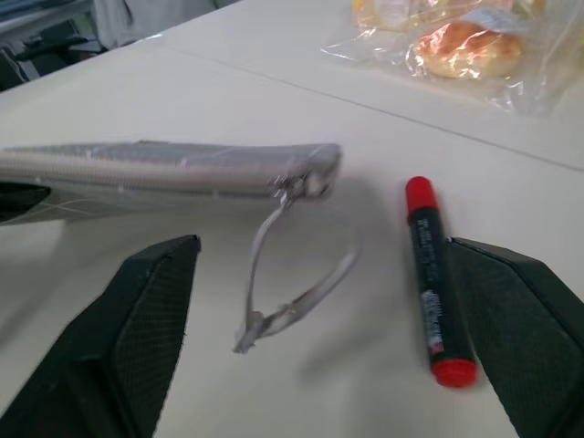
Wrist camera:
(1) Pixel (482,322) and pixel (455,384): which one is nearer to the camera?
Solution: Pixel (482,322).
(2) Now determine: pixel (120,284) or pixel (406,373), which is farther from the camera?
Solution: Pixel (406,373).
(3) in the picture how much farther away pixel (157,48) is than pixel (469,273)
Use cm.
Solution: ~49.2 centimetres.
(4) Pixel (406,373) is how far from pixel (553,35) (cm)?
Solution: ~31.4 centimetres.
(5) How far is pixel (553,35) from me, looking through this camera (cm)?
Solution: ~29.8 centimetres.
